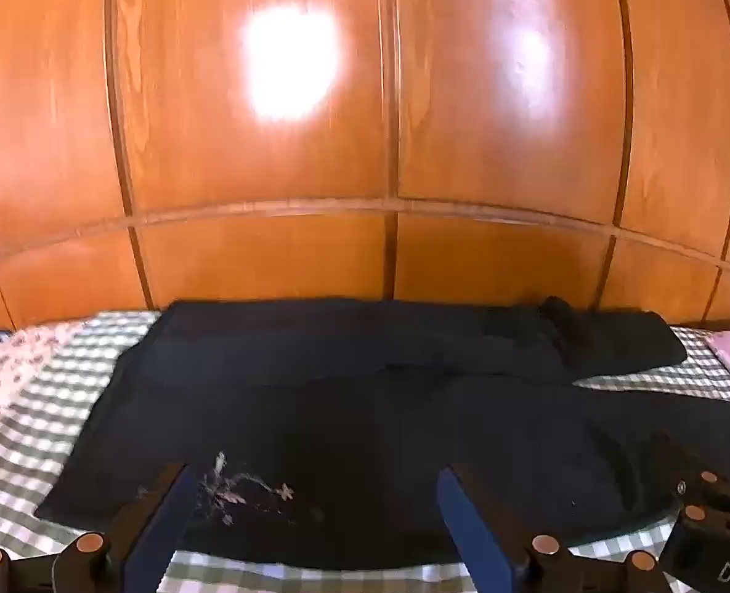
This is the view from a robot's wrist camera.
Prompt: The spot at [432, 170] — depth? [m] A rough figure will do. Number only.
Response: 0.53

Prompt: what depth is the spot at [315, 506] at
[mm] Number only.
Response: 248

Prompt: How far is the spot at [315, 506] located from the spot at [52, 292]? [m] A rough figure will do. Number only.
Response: 0.69

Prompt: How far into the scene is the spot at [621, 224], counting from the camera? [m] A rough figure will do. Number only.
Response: 0.56

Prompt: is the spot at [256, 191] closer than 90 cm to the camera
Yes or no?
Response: yes

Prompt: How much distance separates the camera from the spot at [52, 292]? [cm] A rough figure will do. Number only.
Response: 56

